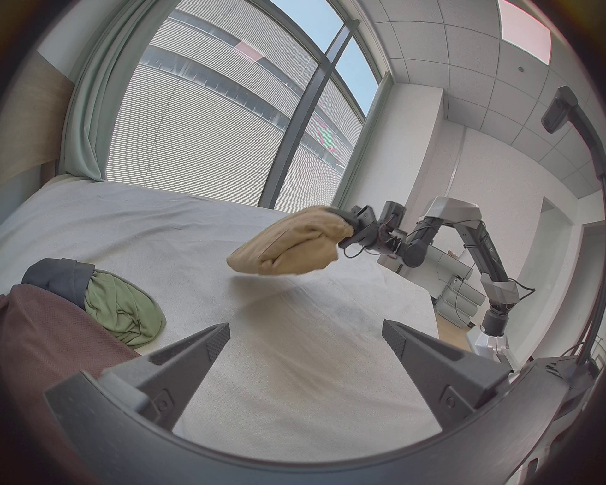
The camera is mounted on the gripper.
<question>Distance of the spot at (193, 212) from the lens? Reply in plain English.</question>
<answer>Depth: 0.65 m.</answer>
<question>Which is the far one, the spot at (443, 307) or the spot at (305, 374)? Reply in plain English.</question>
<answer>That would be the spot at (443, 307).</answer>
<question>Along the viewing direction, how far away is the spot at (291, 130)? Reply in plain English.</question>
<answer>About 1.33 m from the camera.</answer>
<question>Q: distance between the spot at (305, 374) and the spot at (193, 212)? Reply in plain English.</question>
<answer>~0.75 m</answer>
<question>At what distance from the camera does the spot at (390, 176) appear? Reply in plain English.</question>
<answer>Somewhere near 1.85 m.</answer>
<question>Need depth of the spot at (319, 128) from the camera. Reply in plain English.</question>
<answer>Around 1.51 m.</answer>
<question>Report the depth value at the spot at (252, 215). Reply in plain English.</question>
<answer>The spot at (252, 215) sits about 1.02 m away.</answer>
